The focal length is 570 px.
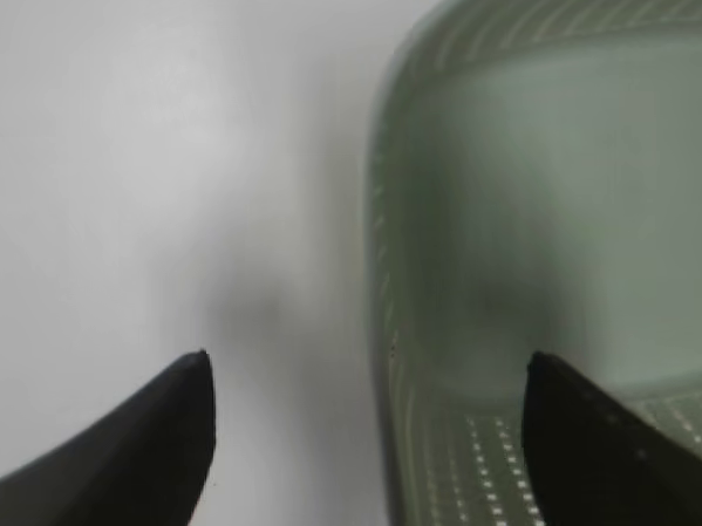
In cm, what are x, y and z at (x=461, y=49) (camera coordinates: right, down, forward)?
(3.5, -6.7, 18.0)

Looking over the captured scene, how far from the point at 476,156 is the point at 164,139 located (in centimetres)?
10.0

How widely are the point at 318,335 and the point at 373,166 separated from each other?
60mm

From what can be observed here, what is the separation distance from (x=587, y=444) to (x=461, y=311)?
0.112 m

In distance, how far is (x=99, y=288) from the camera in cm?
18.4

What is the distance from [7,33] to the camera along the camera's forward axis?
6.50 inches

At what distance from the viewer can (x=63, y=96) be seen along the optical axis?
0.171 m

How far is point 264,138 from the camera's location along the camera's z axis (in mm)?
180

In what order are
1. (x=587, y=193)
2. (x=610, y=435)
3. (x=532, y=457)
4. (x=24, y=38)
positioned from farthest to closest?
1. (x=587, y=193)
2. (x=24, y=38)
3. (x=532, y=457)
4. (x=610, y=435)

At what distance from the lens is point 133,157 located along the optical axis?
177 millimetres

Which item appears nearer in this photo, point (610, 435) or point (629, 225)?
point (610, 435)

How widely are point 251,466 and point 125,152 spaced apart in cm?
11.3

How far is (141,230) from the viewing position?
0.182m

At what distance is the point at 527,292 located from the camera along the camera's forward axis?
20.3 centimetres

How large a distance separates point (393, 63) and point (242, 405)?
0.405 ft

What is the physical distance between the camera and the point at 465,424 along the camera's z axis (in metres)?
0.209

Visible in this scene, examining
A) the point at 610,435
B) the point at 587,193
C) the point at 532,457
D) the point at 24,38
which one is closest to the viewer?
the point at 610,435

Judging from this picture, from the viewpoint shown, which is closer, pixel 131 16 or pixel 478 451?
pixel 131 16

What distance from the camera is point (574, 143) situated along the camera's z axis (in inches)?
7.64

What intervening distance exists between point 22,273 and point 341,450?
0.391 feet

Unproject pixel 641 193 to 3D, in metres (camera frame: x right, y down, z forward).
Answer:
(0.101, -0.024, 0.200)

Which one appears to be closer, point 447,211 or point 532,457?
point 532,457

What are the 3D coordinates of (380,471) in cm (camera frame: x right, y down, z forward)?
(1.1, 7.5, 21.1)
